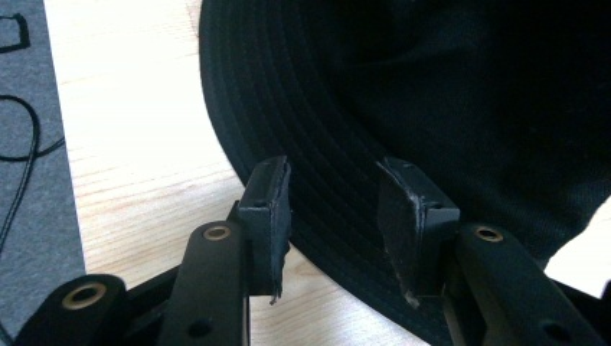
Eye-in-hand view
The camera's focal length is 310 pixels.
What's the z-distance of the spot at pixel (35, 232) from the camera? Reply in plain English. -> The spot at pixel (35, 232) sits 771 mm from the camera.
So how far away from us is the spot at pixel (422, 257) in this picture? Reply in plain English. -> From the lens, the spot at pixel (422, 257) is about 77 mm away.
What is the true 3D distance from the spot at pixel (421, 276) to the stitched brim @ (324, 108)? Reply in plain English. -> Measured point to point, the spot at pixel (421, 276) and the stitched brim @ (324, 108) are 91 mm apart.
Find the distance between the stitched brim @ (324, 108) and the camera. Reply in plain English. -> The distance from the camera to the stitched brim @ (324, 108) is 147 mm.
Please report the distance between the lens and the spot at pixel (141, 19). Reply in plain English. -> The distance from the camera to the spot at pixel (141, 19) is 183 mm.
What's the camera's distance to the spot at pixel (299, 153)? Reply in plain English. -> The spot at pixel (299, 153) lies at roughly 155 mm from the camera.
